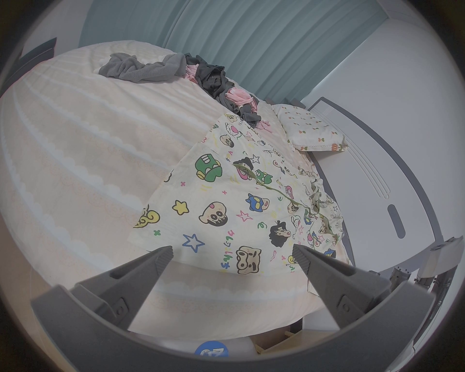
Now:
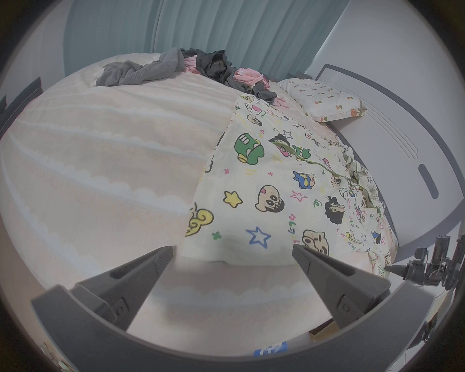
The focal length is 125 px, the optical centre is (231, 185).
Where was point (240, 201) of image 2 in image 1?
[187, 211]
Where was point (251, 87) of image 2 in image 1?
[239, 107]
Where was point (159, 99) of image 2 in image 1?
[148, 104]
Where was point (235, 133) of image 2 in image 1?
[198, 153]
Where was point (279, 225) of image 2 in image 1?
[215, 237]
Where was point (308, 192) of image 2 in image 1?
[256, 214]
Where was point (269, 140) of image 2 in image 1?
[234, 162]
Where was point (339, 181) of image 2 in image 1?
[296, 208]
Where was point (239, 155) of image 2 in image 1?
[198, 172]
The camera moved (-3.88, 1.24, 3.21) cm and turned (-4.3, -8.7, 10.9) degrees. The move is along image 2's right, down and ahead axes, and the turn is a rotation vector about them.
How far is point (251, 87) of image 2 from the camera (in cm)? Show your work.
Match in image 1: (239, 107)
Lens distortion: too large to triangulate
Depth by eye ≈ 36.7 cm
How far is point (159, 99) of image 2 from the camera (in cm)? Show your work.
Match in image 1: (148, 104)
Lens distortion: too large to triangulate
Depth by eye ≈ 20.7 cm
